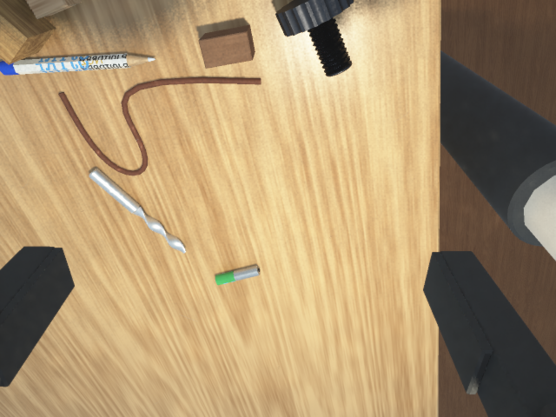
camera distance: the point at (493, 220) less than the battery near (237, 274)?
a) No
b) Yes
a
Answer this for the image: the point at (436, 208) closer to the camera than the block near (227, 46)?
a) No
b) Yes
a
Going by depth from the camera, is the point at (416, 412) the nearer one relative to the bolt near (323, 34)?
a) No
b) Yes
a
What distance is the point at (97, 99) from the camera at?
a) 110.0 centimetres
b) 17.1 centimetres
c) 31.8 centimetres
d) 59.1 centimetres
c
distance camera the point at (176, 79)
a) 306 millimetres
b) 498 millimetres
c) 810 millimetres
a
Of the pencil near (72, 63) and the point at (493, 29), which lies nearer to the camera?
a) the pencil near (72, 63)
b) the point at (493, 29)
a
